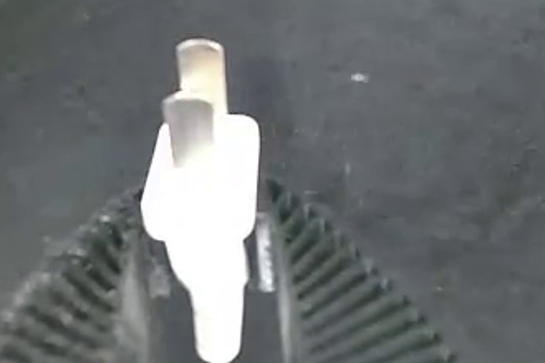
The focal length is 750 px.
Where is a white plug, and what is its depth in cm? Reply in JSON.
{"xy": [199, 196], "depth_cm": 11.2}
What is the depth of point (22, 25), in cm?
12.4
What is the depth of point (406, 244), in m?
0.146
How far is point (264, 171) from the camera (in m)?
0.137
